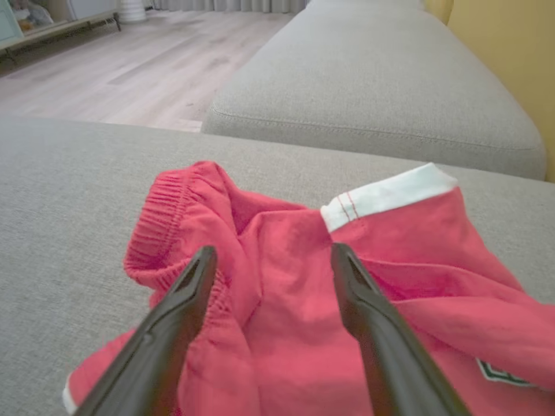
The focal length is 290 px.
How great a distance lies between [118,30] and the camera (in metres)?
2.518

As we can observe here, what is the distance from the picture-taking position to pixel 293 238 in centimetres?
15.0

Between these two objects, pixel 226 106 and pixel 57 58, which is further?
pixel 57 58

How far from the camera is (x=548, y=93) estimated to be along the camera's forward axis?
492 millimetres

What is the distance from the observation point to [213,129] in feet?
1.614

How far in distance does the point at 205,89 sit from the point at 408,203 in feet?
4.955

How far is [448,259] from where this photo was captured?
5.32 inches

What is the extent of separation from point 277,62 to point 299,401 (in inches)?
23.36

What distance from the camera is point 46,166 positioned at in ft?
0.884

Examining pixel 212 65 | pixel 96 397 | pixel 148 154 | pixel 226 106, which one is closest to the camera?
pixel 96 397

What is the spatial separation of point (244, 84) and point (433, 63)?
1.193 ft

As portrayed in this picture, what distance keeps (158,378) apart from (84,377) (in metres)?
0.048

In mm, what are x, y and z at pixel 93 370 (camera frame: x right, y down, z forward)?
(-60, 53, 87)

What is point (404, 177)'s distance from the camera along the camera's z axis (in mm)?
145

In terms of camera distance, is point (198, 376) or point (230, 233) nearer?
point (198, 376)

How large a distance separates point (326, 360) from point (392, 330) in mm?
61

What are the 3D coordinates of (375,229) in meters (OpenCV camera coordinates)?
(0.049, 0.011, 0.144)

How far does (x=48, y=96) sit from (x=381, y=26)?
157.1 centimetres

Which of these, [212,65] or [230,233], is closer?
[230,233]

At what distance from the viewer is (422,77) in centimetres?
51.0

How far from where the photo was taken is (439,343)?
118 millimetres

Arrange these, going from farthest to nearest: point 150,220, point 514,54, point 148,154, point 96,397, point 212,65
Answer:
point 212,65
point 514,54
point 148,154
point 150,220
point 96,397

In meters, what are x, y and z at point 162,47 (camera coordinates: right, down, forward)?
(-0.822, -1.150, 2.096)
